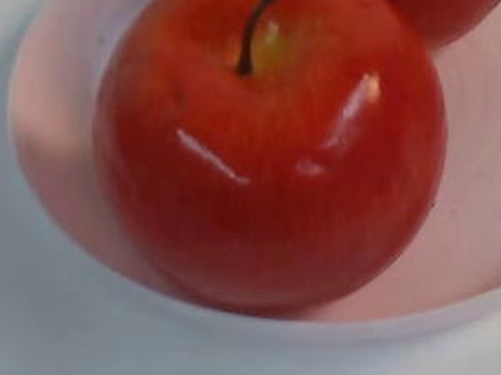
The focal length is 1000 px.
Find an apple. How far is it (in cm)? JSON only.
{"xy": [271, 126], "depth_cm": 20.7}
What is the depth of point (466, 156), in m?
0.276
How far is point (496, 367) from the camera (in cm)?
23.4
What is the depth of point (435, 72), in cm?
23.4
